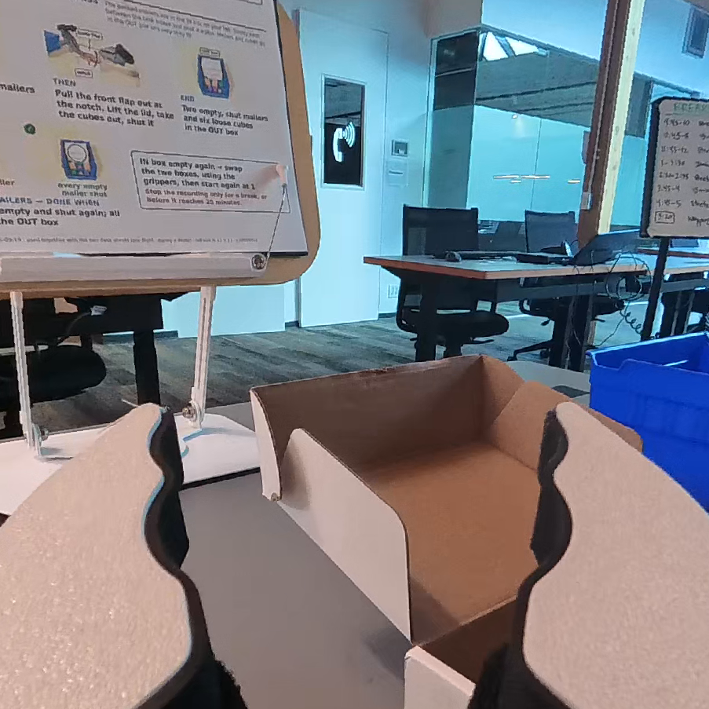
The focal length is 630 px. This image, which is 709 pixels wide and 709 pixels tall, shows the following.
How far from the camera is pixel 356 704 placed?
9.73 inches

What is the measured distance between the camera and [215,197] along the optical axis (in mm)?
522

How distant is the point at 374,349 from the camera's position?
4.761 m

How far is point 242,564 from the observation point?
14.23 inches

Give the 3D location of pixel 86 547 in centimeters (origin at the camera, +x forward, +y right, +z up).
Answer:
(8.5, -3.7, -2.7)

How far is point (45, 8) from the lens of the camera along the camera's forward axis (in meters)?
0.464

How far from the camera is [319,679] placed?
0.263 m

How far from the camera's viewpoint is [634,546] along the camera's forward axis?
0.084 metres

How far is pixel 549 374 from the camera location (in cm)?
90.4

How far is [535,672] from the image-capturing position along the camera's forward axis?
0.214 ft
